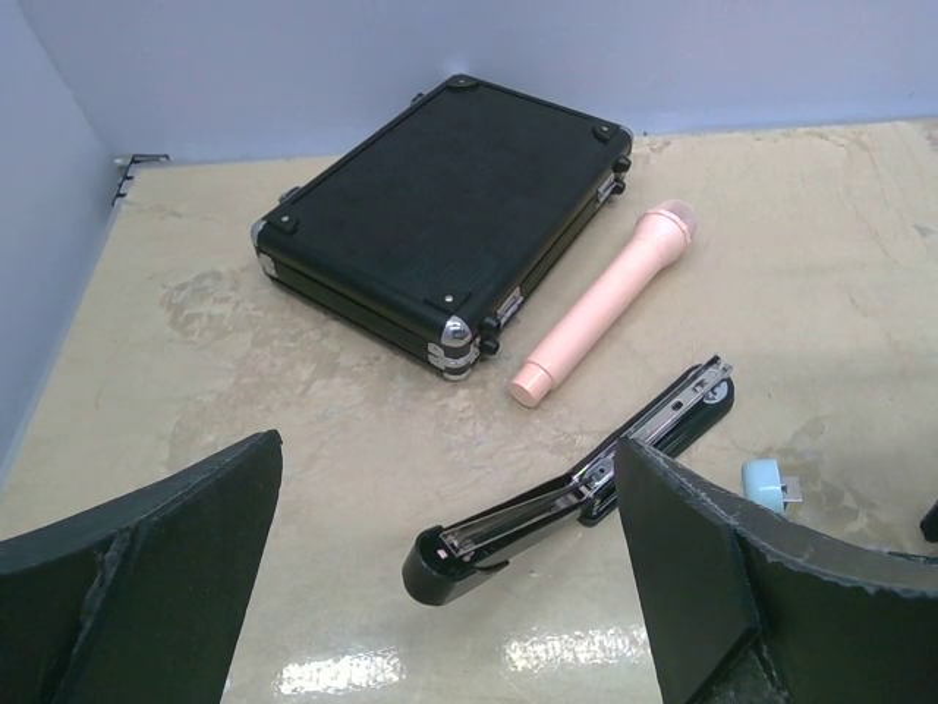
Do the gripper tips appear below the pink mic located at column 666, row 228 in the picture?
Yes.
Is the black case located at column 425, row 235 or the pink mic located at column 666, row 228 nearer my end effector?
The black case.
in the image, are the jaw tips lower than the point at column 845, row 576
No.
